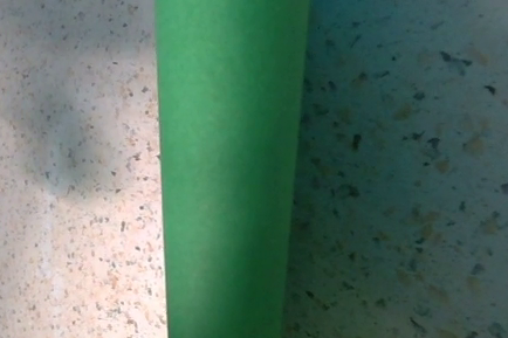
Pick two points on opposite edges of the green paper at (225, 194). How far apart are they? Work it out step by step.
Real span ≈ 1.5 cm
Endpoints: (163, 194), (292, 194)
Span in the image = 292 − 163 = 129 px
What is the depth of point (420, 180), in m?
0.097
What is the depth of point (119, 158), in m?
0.183
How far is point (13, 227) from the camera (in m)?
0.270
